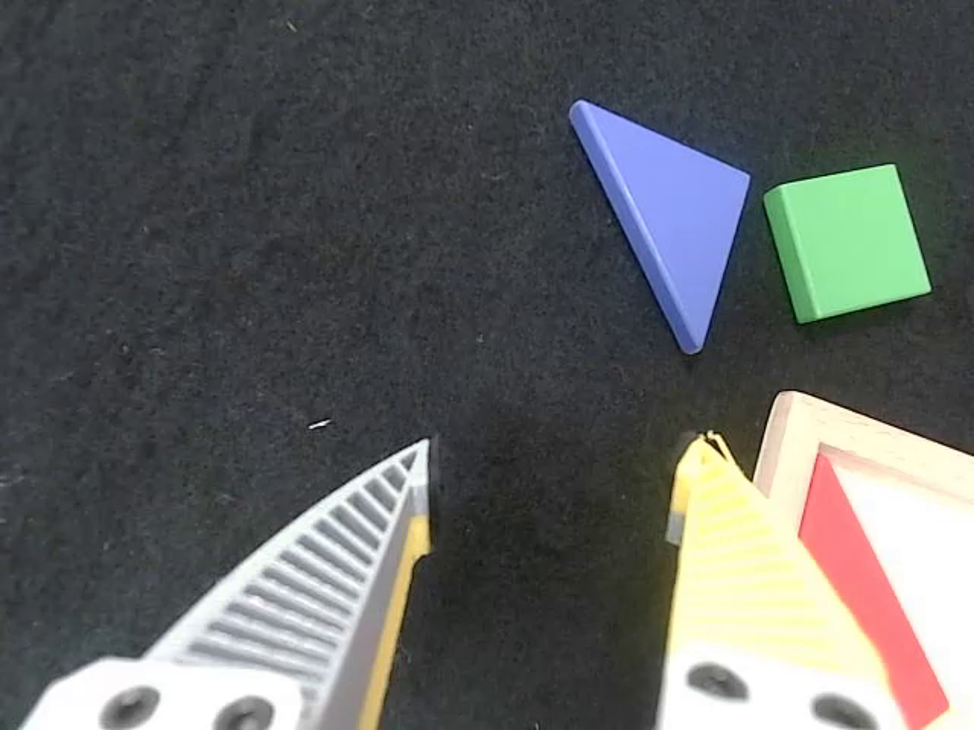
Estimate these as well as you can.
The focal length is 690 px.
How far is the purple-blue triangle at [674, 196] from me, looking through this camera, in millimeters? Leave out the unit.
169
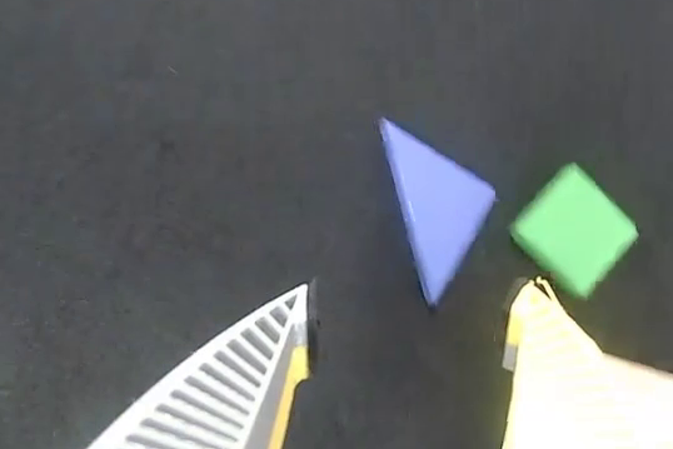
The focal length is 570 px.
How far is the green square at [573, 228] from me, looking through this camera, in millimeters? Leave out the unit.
204
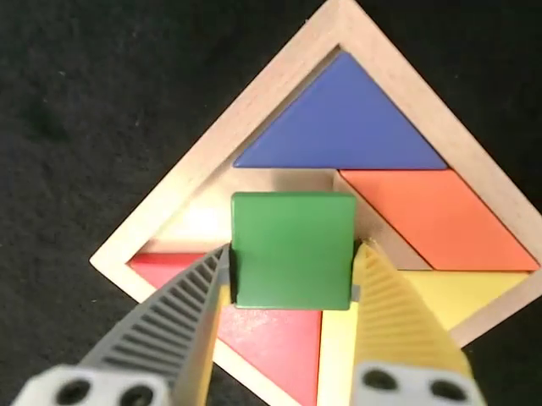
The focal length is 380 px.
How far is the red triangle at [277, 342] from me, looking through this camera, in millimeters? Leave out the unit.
145
